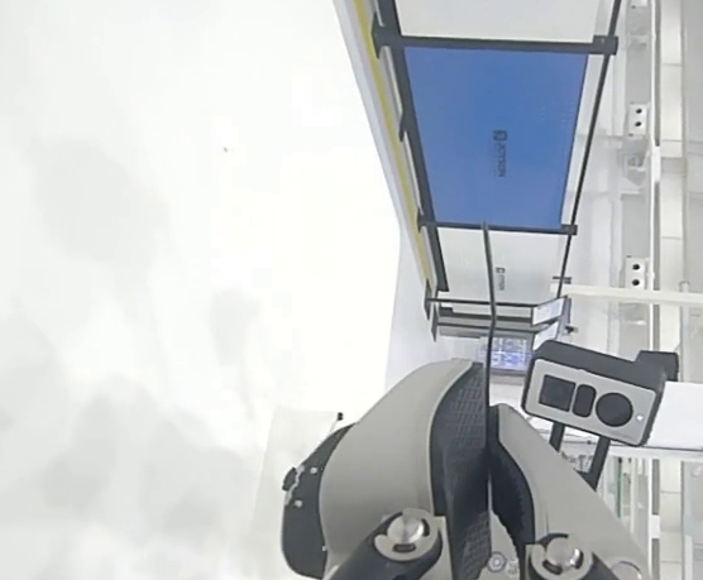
### Can you tell me which is farther away, point column 669, row 200 or point column 70, row 92? Return JSON.
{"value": "point column 669, row 200"}

### Would you say point column 299, row 220 is behind point column 247, row 288, depth-wise, from the camera's view? Return JSON.
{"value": true}

### From the camera, how far is point column 525, row 296? In inches, please. Return JSON.
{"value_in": 161.9}

### Could you estimate how far point column 104, row 320 is from the camera? In inches, please. Return JSON.
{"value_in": 11.0}

### What's the depth to point column 72, row 538? In inches, please. Return JSON.
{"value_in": 10.0}

